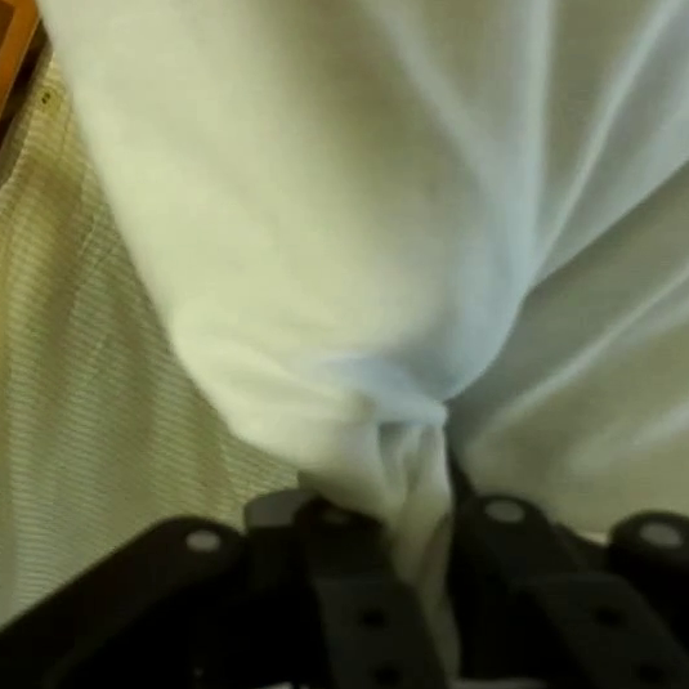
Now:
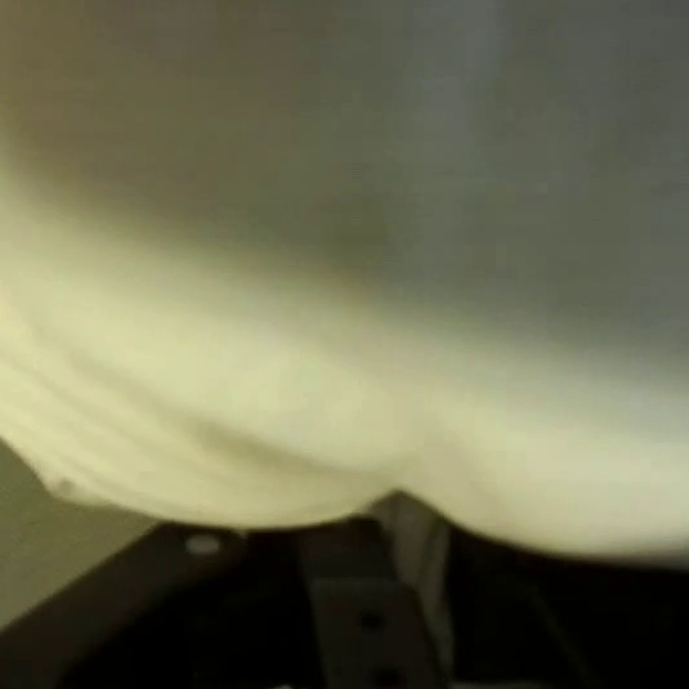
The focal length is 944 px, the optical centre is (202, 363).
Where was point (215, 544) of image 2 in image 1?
on the gripper
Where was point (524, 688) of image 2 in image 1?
on the gripper
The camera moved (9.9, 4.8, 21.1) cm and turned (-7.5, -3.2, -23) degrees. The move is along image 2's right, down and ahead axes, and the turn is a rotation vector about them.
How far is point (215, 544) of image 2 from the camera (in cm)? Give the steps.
Match in image 1: it moves with the camera, so can't triangulate
Estimated depth ≈ 11.9 cm
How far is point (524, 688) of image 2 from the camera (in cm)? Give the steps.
Match in image 1: it moves with the camera, so can't triangulate
Estimated depth ≈ 10.0 cm
